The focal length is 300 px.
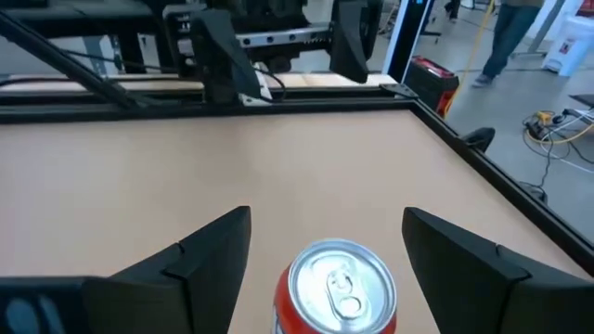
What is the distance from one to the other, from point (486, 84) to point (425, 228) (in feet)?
12.623

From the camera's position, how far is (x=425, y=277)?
0.091m

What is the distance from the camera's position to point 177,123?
46.4 cm

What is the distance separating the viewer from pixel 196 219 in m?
0.325

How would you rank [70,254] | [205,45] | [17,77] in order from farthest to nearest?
1. [17,77]
2. [70,254]
3. [205,45]

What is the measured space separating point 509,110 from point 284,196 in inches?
125.51

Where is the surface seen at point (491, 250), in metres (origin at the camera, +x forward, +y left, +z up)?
(0.073, -0.046, -0.020)

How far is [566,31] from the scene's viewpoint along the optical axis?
344.6cm

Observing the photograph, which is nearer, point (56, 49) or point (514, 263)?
point (514, 263)

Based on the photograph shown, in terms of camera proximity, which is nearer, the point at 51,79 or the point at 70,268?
the point at 70,268

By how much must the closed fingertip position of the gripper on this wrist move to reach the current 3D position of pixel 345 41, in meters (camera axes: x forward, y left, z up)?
(0.139, -0.025, 0.124)

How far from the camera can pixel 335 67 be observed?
0.269m

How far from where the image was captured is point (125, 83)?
19.98 inches

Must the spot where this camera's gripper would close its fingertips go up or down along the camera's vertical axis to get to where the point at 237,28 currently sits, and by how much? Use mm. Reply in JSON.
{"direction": "up", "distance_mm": 132}

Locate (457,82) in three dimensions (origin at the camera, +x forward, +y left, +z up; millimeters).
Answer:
(2084, -1078, 600)

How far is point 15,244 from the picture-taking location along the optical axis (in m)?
0.276

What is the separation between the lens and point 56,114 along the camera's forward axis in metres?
0.420

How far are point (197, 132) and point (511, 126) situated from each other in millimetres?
2888

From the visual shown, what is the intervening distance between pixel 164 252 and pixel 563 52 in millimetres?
4823

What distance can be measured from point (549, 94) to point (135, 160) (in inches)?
160.94

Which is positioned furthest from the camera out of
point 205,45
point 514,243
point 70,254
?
point 514,243

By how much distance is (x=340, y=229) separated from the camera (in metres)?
0.340

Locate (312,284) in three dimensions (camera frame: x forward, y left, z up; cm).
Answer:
(14.3, -0.5, -5.5)

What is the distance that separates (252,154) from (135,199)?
0.523 ft

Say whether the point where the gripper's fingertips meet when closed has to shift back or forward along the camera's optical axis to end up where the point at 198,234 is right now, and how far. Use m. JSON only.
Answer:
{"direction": "back", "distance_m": 0.030}

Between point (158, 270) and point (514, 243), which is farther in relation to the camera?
point (514, 243)

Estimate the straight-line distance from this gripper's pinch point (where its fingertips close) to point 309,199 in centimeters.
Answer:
26.3
